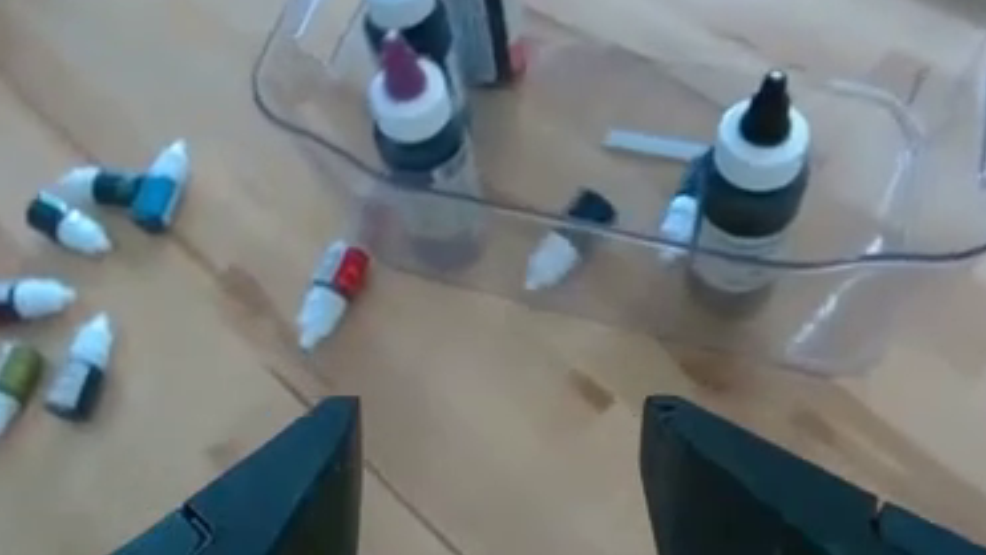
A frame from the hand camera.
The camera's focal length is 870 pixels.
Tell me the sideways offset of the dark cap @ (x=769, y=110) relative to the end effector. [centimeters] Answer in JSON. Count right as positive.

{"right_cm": 9.0}

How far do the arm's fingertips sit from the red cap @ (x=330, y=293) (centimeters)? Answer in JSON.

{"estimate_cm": 27.0}

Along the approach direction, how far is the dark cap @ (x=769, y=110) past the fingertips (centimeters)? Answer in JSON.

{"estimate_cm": 17.1}

